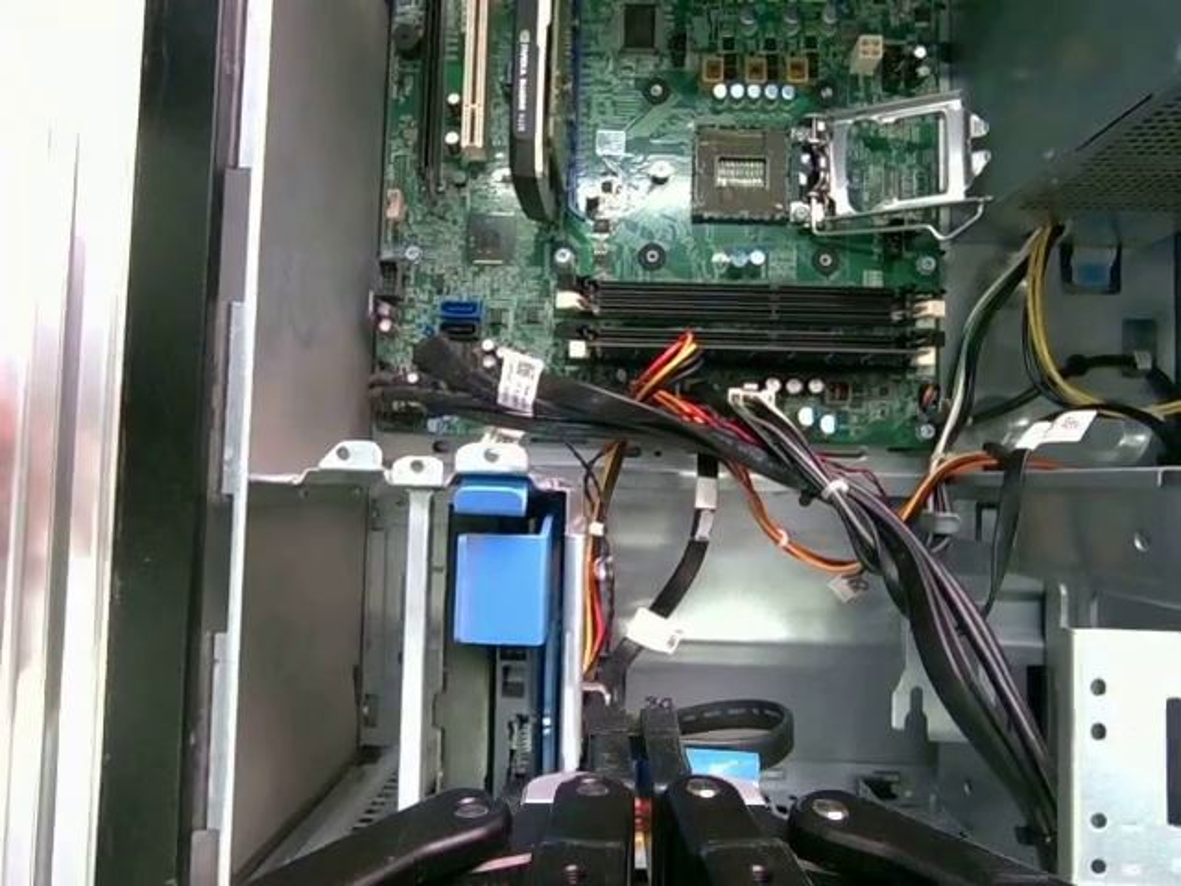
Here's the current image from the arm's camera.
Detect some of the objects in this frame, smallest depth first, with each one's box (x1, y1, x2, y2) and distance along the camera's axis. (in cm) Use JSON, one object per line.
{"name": "perforated metal bracket", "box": [1056, 628, 1181, 884], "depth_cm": 16.5}
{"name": "blue plastic drive bracket", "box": [452, 476, 530, 517], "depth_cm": 17.1}
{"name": "blue plastic drive bracket", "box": [454, 515, 554, 646], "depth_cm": 17.5}
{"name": "perforated metal bracket", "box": [454, 443, 530, 474], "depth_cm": 17.6}
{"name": "perforated metal bracket", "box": [388, 456, 447, 810], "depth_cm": 17.6}
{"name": "black cable bundle", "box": [415, 338, 1056, 858], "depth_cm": 20.4}
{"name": "black cable bundle", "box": [598, 454, 720, 696], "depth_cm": 28.2}
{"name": "black memory slot", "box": [574, 327, 936, 369], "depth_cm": 30.2}
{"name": "black memory slot", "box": [587, 282, 917, 327], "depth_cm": 30.9}
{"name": "perforated metal bracket", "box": [792, 92, 991, 242], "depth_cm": 31.3}
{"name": "black memory slot", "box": [419, 0, 447, 201], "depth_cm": 31.6}
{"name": "green computer motherboard", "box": [375, 0, 943, 449], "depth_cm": 31.9}

